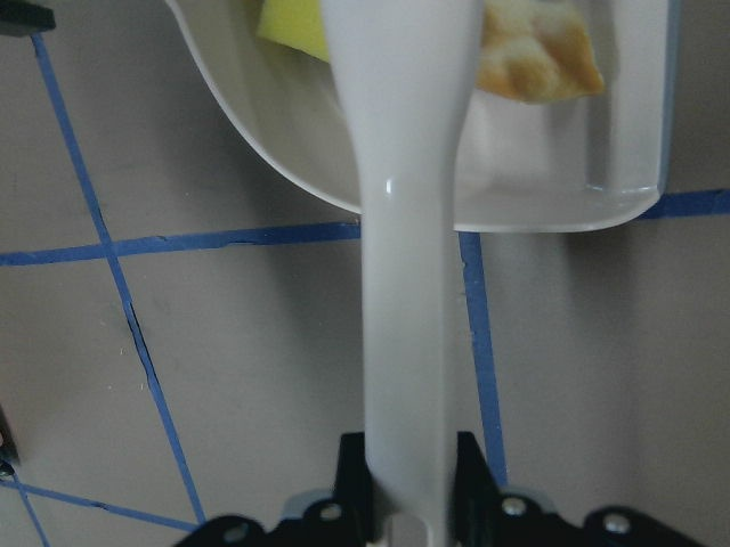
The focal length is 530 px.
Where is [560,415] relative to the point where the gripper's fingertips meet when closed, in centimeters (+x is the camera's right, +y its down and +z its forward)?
(8.5, 1.2, 10.3)

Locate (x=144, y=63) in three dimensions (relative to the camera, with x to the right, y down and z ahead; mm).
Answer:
(-119, -114, 283)

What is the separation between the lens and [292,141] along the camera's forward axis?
0.692 feet

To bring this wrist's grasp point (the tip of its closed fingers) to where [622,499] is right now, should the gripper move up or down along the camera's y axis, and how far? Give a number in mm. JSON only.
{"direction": "down", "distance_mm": 56}

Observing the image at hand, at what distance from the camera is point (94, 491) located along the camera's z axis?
470 mm

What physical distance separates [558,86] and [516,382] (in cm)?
14.4

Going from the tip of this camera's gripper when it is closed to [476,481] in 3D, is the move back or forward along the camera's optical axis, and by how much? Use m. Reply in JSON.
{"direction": "back", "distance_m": 0.033}

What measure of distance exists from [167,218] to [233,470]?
187 millimetres

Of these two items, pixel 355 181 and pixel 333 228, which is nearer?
pixel 355 181

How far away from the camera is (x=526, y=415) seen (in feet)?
0.890

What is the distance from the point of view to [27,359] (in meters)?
0.433

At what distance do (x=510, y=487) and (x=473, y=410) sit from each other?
0.165ft

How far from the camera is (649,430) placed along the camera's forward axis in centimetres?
24.9

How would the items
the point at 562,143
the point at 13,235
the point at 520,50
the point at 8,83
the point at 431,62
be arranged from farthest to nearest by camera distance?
the point at 13,235 → the point at 8,83 → the point at 562,143 → the point at 520,50 → the point at 431,62

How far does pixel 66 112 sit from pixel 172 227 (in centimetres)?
9.5

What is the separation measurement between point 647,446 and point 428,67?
0.220 meters

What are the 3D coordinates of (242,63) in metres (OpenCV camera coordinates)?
(-0.049, -0.085, 0.211)

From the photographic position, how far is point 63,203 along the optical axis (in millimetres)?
348

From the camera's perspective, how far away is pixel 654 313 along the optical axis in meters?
0.229

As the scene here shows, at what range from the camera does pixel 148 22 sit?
0.896 feet

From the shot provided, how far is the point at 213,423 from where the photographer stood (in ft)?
1.214

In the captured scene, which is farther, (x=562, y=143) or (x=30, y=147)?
(x=30, y=147)

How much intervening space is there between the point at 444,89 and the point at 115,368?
354 millimetres

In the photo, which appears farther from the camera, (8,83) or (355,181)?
(8,83)

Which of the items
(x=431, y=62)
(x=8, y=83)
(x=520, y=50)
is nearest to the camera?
(x=431, y=62)

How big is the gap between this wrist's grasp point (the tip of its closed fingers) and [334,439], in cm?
17.9

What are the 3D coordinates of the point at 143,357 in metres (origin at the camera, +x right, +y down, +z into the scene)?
(-0.158, 0.058, 0.374)
